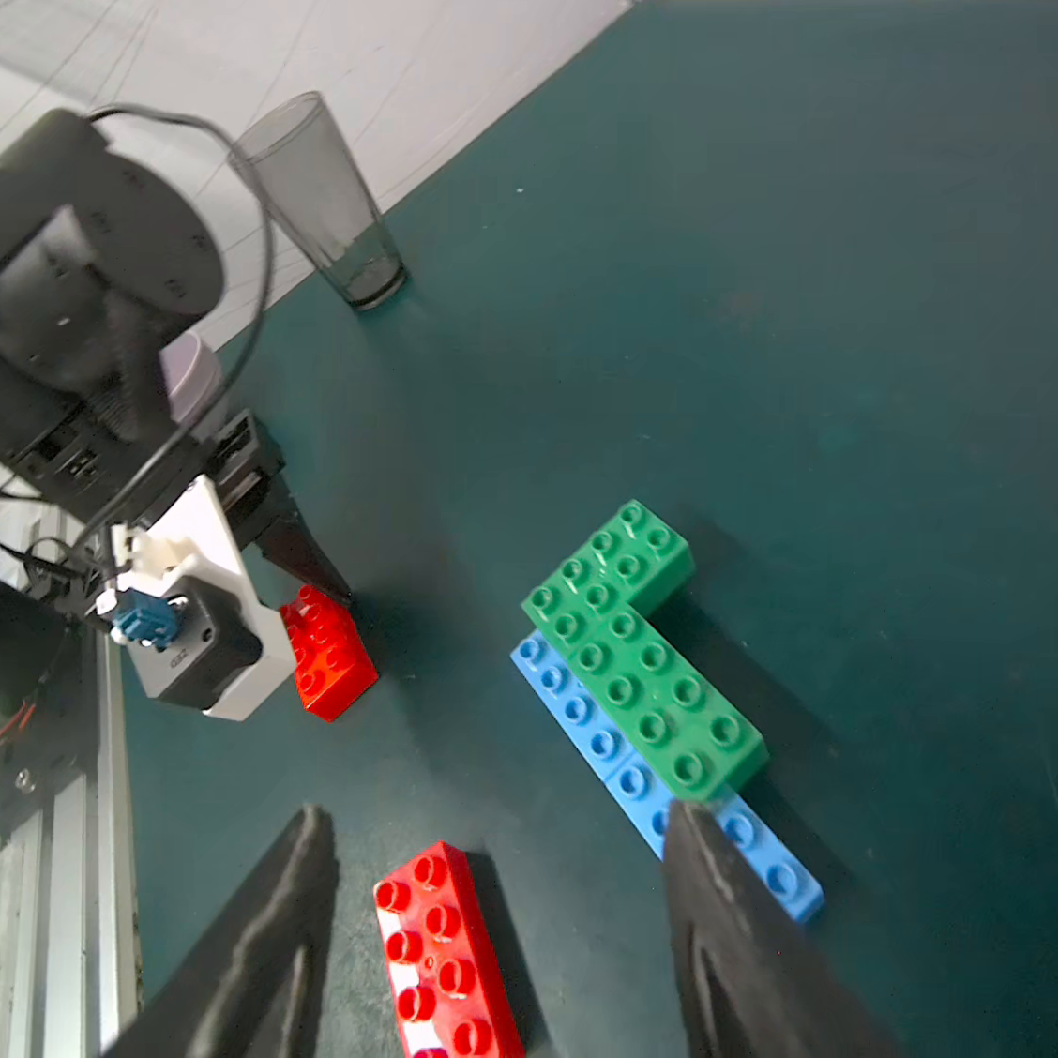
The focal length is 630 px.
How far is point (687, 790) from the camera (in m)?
0.199
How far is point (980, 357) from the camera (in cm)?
28.8
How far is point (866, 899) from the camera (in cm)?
19.5
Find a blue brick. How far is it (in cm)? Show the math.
Pixel: (595, 735)
Endpoints: (525, 640), (617, 766)
Span in the image = sqrt((617 - 525)^2 + (766 - 640)^2) = 156 px
Real span: about 6.2 cm
Distance = focal length * real span / span in the image = 630 * 6.2 / 156 = 25.0 cm
